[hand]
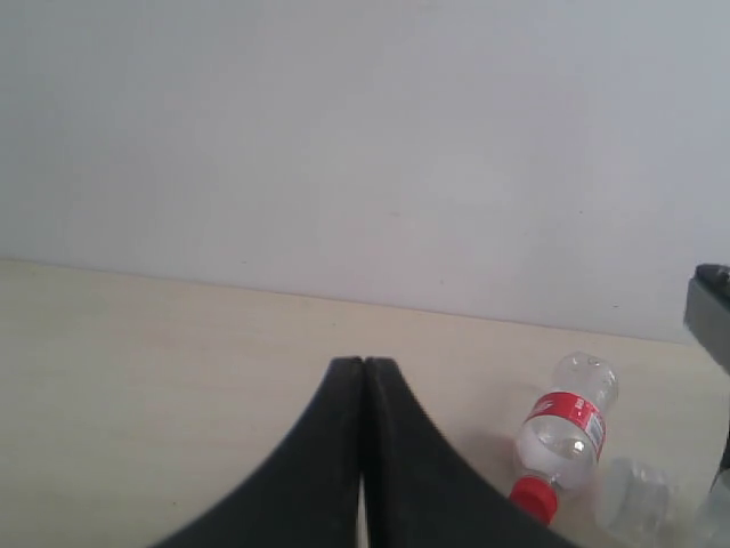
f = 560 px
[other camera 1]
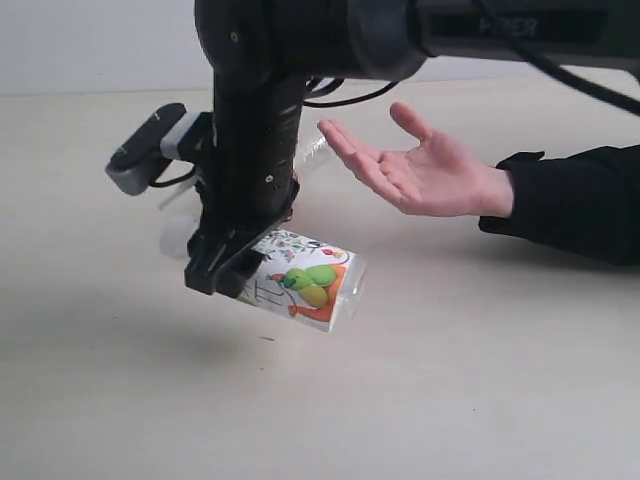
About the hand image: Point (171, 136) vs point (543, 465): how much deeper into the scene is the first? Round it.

Around 8 inches

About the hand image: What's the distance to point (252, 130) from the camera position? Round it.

Around 24 inches

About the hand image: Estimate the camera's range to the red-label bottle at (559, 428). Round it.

Around 16 inches

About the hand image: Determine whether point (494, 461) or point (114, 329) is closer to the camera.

Point (494, 461)

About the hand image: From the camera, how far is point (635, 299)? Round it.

Around 29 inches

